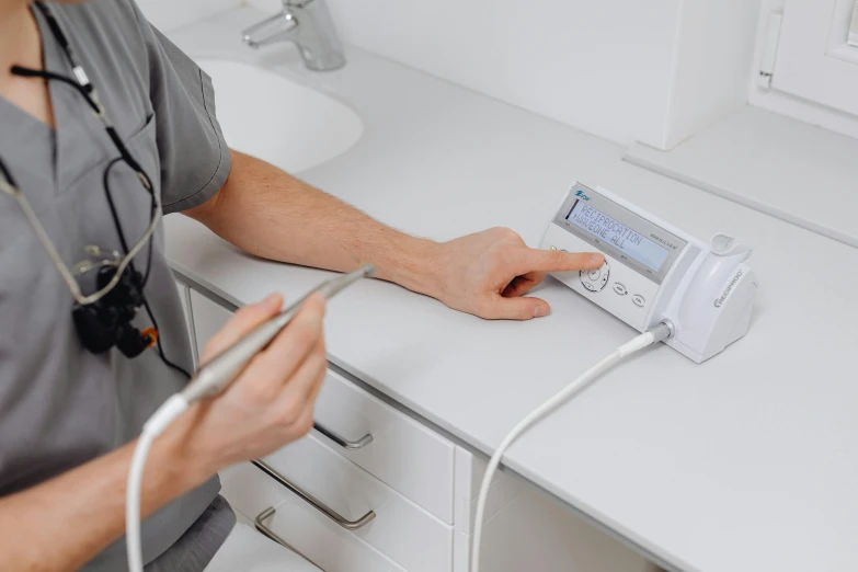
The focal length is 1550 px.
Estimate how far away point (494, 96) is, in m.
1.854
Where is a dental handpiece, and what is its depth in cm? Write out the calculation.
Location: (259, 341)
Endpoints: (184, 396), (370, 264)
Apparent size = √((370 - 184)² + (396 - 264)²) = 228 px
Physical size ≈ 17.2 cm
Distance = focal length × physical size / apparent size = 1550 × 17.2 / 228 = 116.9 cm
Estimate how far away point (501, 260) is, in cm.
145.1
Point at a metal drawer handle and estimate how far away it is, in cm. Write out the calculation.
Location: (315, 500)
Endpoints: (252, 461), (363, 526)
Apparent size = √((363 - 252)² + (526 - 461)²) = 129 px
Physical size ≈ 13.1 cm
Distance = focal length × physical size / apparent size = 1550 × 13.1 / 129 = 157.4 cm
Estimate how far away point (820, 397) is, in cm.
137.4
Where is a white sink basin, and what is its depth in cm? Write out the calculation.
Location: (279, 117)
Endpoints: (196, 60), (347, 148)
Apparent size = √((347 - 196)² + (148 - 60)²) = 175 px
Physical size ≈ 22.5 cm
Distance = focal length × physical size / apparent size = 1550 × 22.5 / 175 = 199.3 cm
